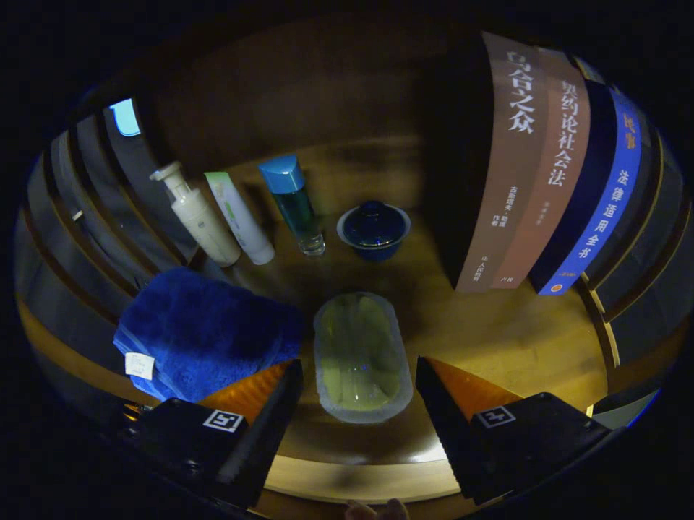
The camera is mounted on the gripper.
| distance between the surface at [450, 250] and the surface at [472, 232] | 99 mm |
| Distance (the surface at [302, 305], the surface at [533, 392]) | 253 mm |
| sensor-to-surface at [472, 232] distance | 161 mm |
